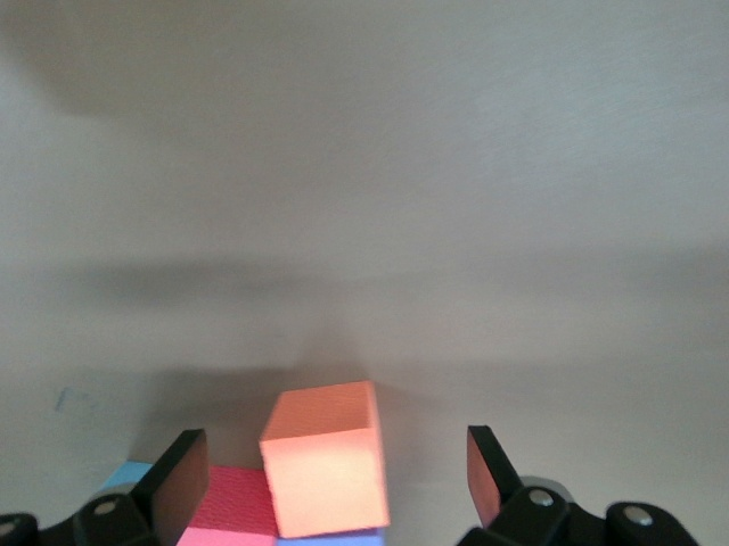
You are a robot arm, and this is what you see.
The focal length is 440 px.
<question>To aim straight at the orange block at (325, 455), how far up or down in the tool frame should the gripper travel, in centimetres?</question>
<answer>Down: 4.1 cm</answer>
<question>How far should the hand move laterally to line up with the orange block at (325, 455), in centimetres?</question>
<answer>Left: 1.0 cm</answer>
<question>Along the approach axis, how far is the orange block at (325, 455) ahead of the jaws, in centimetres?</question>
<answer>Approx. 6.0 cm</answer>
